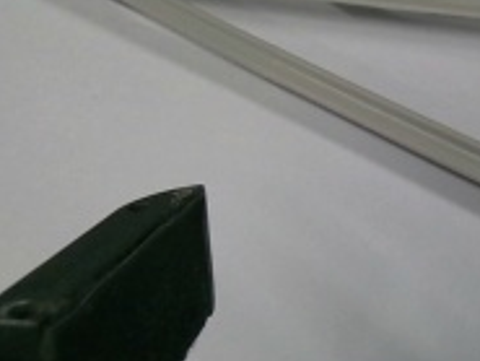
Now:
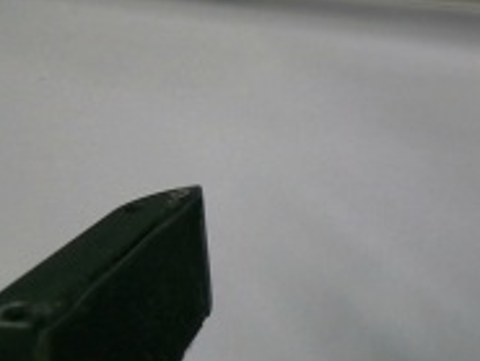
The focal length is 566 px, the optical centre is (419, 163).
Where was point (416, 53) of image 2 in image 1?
[461, 62]
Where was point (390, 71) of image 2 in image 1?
[437, 79]
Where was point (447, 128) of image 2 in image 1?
out of view
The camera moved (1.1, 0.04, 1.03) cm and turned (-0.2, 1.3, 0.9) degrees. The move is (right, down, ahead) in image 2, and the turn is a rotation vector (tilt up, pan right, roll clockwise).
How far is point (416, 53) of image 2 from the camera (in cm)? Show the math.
Match in image 1: (461, 62)
Lens distortion: small
With the camera's turn undone = (461, 62) rotated by (0.2, -1.3, -0.9) degrees = (447, 60)
Shift in x = 447 - 416 = 31 px
Pixels from centre = 447 - 419 = 28 px
Depth = (focal length * move right - pixels from centre * move ahead) / shift = (566 * 1.1 - 28 * 1.03) / 31 = (622.6 - 28.84) / 31 = 593.76 / 31 = 19.2 cm
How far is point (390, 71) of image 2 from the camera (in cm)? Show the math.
Match in image 1: (437, 79)
Lens distortion: small
With the camera's turn undone = (437, 79) rotated by (0.2, -1.3, -0.9) degrees = (423, 77)
Shift in x = 423 - 390 = 33 px
Pixels from centre = 423 - 419 = 4 px
Depth = (focal length * move right - pixels from centre * move ahead) / shift = (566 * 1.1 - 4 * 1.03) / 33 = (622.6 - 4.12) / 33 = 618.48 / 33 = 18.7 cm
